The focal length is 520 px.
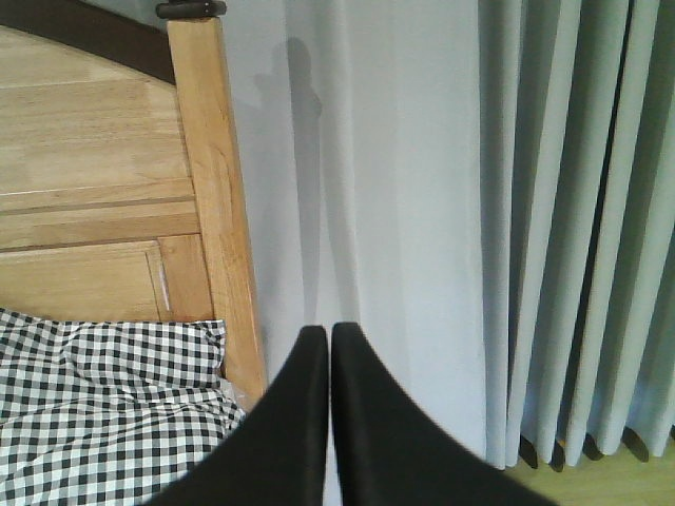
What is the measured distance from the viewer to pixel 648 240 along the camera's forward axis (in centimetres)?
103.4

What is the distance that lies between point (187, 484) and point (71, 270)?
2.620 ft

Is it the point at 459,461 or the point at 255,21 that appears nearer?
the point at 459,461

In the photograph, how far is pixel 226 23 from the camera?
791 mm

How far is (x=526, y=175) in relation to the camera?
983 millimetres

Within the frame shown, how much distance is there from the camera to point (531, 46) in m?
0.902

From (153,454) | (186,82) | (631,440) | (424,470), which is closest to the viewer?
(424,470)

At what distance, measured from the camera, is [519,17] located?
0.837m

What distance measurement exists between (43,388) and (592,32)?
1.009 meters

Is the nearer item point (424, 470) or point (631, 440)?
point (424, 470)

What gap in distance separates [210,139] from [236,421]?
0.406 meters

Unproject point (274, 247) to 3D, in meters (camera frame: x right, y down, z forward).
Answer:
(-0.090, 0.030, 0.907)

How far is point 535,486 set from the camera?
47.46 inches

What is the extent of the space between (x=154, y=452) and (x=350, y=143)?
1.650 ft

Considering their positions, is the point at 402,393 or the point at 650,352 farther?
the point at 650,352

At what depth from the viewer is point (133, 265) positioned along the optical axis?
2.562ft

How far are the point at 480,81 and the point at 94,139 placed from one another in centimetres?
59.9

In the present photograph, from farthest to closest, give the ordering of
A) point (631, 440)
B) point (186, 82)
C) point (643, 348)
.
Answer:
point (631, 440) > point (643, 348) > point (186, 82)

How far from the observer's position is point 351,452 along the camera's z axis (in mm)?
77

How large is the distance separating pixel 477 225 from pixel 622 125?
317 mm

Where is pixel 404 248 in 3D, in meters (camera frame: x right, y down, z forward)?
(0.133, 0.031, 0.895)

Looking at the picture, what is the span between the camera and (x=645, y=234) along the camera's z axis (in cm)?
103.1

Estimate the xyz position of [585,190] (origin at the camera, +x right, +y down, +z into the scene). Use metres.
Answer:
(0.479, -0.074, 0.978)
